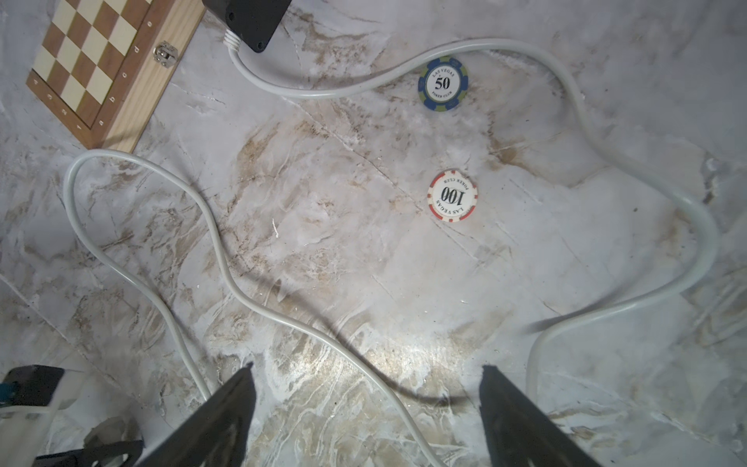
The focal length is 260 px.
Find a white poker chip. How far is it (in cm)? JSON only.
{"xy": [452, 192], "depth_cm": 21.7}
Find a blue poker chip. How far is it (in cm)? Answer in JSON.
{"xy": [444, 80], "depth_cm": 21.5}
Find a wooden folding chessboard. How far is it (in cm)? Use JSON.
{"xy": [97, 78], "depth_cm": 25.7}
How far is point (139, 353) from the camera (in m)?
0.305
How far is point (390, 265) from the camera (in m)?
0.235
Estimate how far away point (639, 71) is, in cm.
18.8
